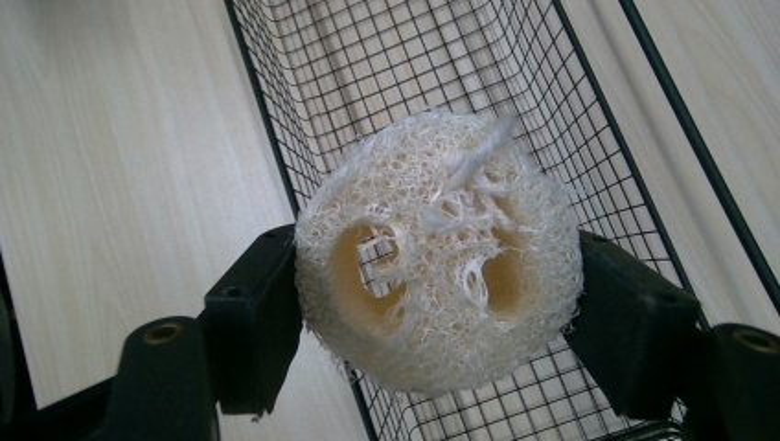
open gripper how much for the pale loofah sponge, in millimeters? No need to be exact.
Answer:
55 millimetres
